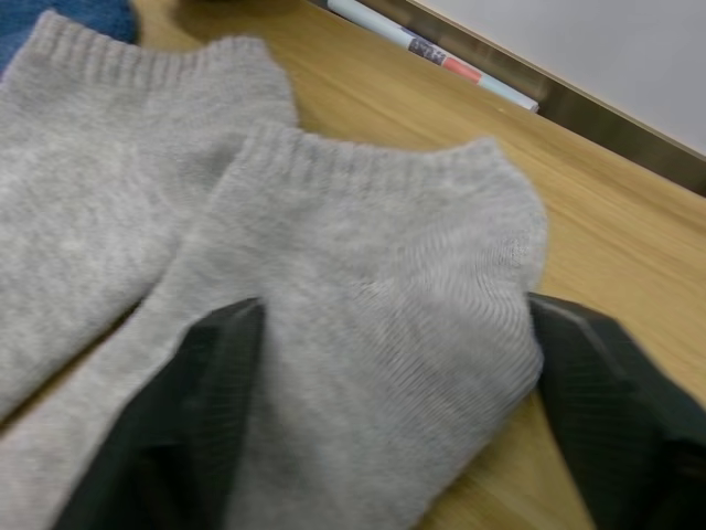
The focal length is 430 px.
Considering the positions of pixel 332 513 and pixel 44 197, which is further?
pixel 44 197

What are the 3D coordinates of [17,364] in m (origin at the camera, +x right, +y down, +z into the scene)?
(-0.076, 0.023, 0.095)

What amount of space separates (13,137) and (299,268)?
9.4 cm

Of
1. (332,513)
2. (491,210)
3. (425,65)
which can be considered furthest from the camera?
(425,65)

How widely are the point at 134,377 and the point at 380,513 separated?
0.06 meters

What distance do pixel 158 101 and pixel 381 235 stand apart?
8.6 centimetres

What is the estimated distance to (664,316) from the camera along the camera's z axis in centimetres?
11.7

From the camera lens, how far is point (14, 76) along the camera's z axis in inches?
4.96

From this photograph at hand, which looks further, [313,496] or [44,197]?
[44,197]

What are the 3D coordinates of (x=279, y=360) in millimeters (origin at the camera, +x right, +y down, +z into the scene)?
(-16, 22, 95)

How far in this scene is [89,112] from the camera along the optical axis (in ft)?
0.42

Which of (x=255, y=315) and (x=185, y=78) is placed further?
(x=185, y=78)

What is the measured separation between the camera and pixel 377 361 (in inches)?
3.61

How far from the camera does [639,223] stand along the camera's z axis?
0.428 feet

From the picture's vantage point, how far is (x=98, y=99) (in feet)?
0.43

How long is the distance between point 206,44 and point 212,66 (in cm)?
2.4

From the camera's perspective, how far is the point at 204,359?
72 millimetres

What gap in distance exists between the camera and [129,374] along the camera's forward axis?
0.09m

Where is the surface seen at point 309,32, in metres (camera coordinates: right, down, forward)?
(-0.017, -0.089, 0.165)

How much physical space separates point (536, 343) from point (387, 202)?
1.98 inches

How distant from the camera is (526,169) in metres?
0.14

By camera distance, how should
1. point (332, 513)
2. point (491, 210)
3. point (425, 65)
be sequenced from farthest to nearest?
point (425, 65) → point (491, 210) → point (332, 513)
